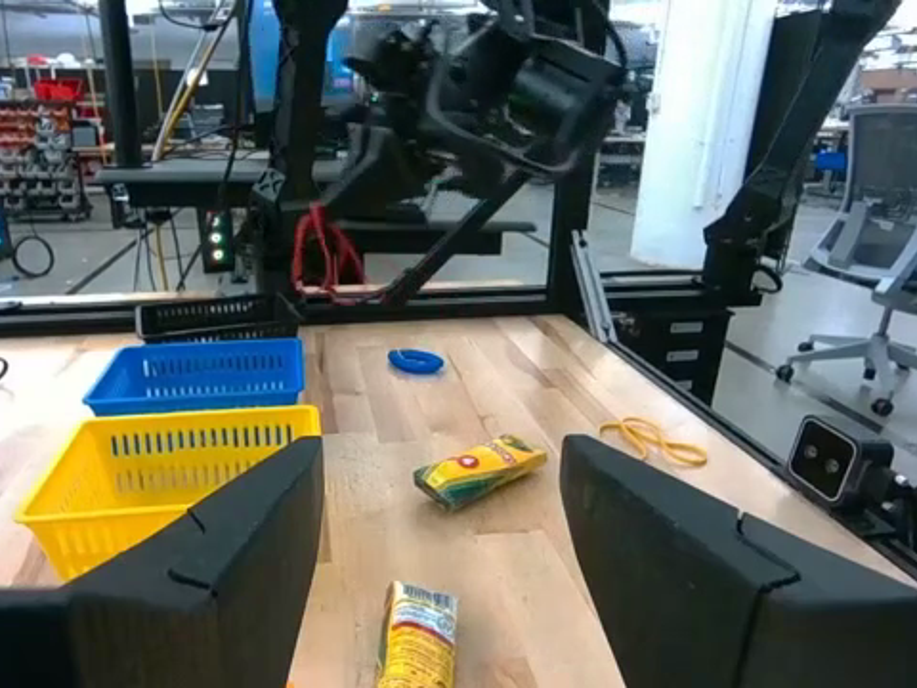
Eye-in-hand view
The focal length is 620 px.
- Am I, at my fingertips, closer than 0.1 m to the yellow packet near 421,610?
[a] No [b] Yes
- a
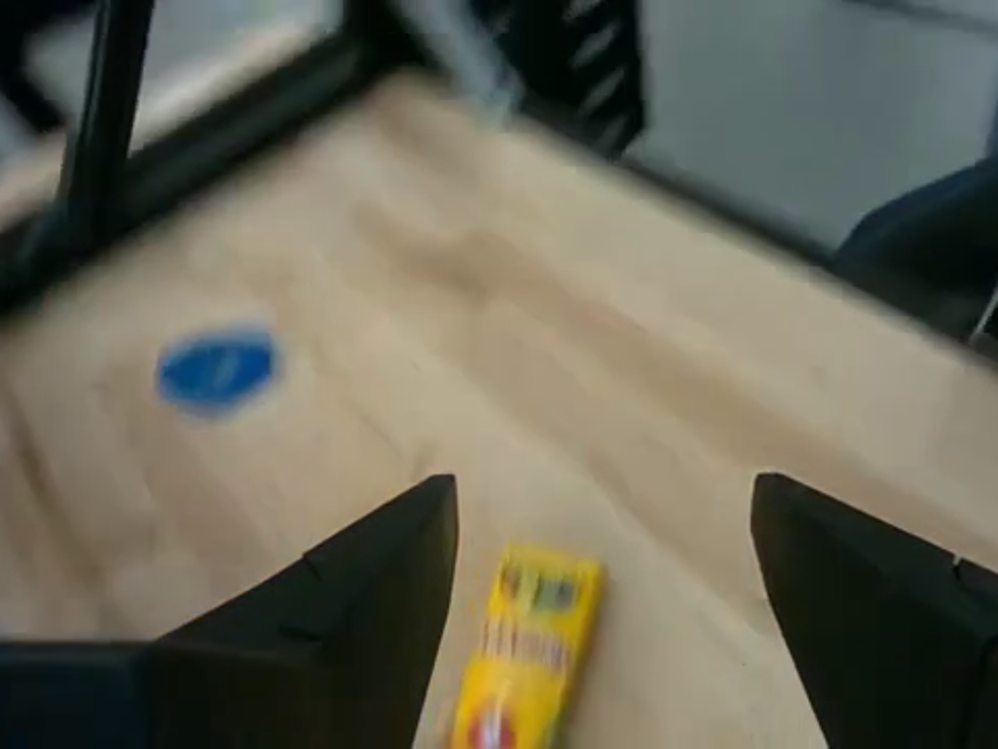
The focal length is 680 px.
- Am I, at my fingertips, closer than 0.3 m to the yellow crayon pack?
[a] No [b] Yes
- b
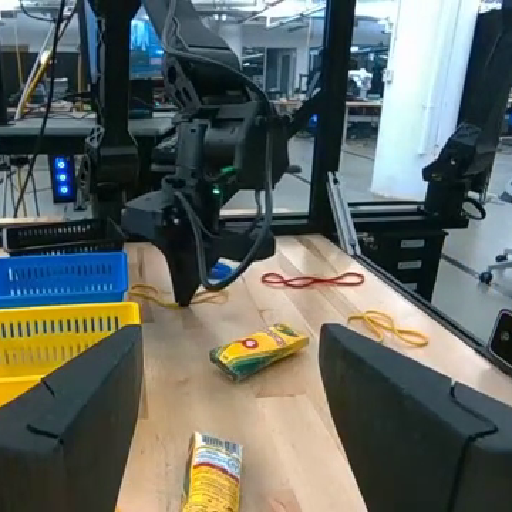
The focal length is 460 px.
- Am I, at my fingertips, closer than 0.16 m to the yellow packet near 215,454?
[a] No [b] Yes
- a
